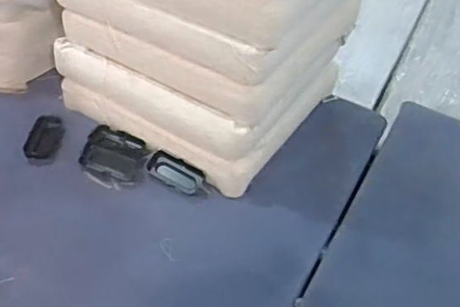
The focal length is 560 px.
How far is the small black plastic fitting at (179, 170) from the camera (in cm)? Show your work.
Endpoints: (147, 161), (205, 190)
Real span ≈ 12.3 cm
Span in pixels = sqrt((205 - 147)^2 + (190 - 161)^2) = 65 px
Distance = focal length * real span / span in pixels = 560 * 12.3 / 65 = 106.0 cm
